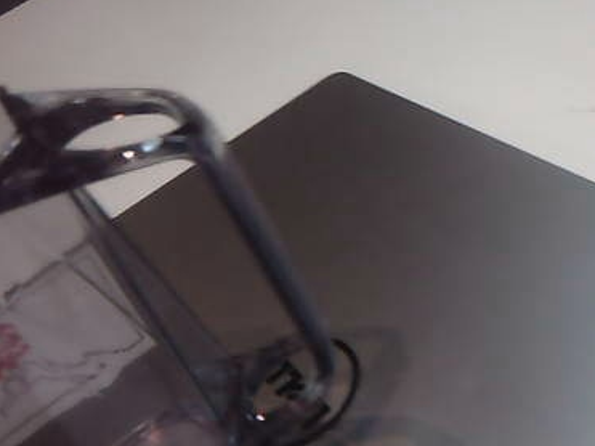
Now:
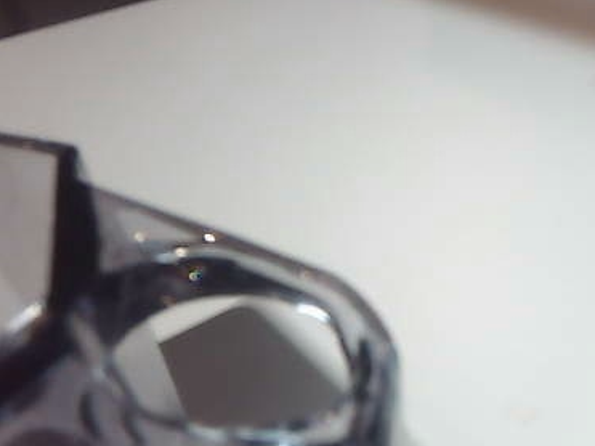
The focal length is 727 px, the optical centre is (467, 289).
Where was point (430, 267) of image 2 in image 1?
[501, 25]
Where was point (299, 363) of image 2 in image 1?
[387, 104]
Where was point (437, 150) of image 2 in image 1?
out of view
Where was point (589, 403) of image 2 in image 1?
out of view
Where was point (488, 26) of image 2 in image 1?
out of view
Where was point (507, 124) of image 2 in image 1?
out of view
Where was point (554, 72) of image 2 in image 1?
out of view
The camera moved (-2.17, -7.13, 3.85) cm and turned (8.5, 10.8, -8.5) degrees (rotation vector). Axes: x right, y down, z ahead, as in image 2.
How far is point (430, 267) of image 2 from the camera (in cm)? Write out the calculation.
In image 1: (501, 25)
Lens distortion: small
With the camera's turn undone = (501, 25) rotated by (-8.5, -10.8, 8.5) degrees = (395, 138)
Disparity in y = 138 − 267 = -129 px
Pixels from centre = 138 − 289 = -151 px
Depth = (focal length × move down − pixels from centre × move ahead) / disparity = (727 × (-7.13) − (-151) × 3.85) / (-129) = (-5183.51 − (-581.35)) / (-129) = -4602.16 / (-129) = 35.7 cm
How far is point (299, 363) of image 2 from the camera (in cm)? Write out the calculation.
In image 1: (387, 104)
Lens distortion: small
With the camera's turn undone = (387, 104) rotated by (-8.5, -10.8, 8.5) degrees = (269, 191)
Disparity in y = 191 − 363 = -172 px
Pixels from centre = 191 − 289 = -98 px
Depth = (focal length × move down − pixels from centre × move ahead) / disparity = (727 × (-7.13) − (-98) × 3.85) / (-172) = (-5183.51 − (-377.3)) / (-172) = -4806.21 / (-172) = 27.9 cm
